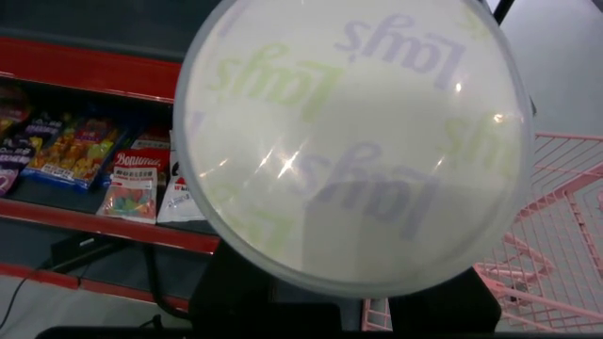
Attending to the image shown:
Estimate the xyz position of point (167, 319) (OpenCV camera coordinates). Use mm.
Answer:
(-412, 467, 956)

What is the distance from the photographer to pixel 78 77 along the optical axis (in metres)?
0.317

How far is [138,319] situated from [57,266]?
11.84 inches

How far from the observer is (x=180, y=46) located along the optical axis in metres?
0.314

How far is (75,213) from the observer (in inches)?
25.82

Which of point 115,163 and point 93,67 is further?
point 115,163

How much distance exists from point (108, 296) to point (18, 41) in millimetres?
916

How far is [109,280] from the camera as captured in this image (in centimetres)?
96.4

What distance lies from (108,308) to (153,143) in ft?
1.988

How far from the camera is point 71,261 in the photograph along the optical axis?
3.135 feet

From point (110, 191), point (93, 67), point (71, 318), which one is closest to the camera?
point (93, 67)

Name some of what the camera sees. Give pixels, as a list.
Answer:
- pink wire cart [552, 254]

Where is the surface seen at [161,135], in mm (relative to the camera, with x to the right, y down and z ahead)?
(-343, -87, 763)

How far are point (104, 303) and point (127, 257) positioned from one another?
6.03 inches

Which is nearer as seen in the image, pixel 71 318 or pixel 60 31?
pixel 60 31

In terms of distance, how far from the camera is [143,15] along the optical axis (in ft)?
1.153

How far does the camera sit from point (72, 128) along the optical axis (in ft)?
2.449

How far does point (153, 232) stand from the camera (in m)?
0.647
